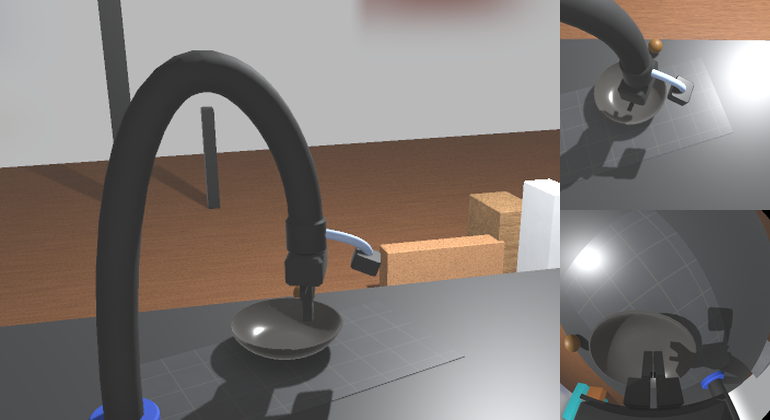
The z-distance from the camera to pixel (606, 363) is 5.6 inches.
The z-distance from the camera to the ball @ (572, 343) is 4.5 inches.
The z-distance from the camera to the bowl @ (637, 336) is 6.0 inches.
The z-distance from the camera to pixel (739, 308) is 6.9 inches.
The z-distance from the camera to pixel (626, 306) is 5.4 inches.
